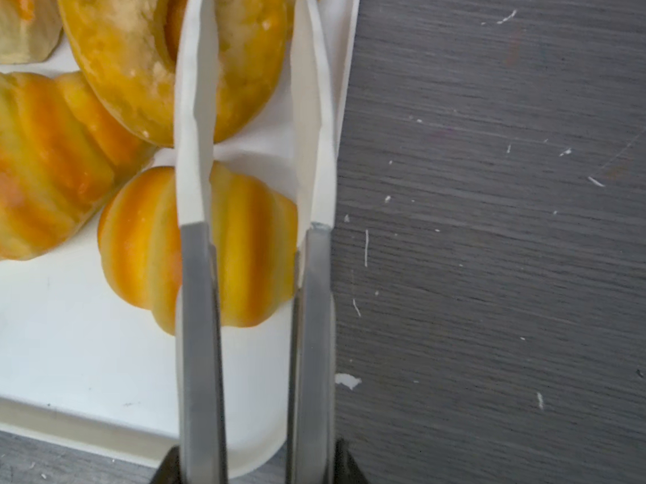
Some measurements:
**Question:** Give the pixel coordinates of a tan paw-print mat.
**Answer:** Not found

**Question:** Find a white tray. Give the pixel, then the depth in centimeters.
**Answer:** (4, 339), 15.7 cm

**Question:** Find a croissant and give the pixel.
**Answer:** (4, 169)

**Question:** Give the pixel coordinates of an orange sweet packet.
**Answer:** Not in frame

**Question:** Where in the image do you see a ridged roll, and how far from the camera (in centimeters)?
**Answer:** (251, 245), 13.6 cm

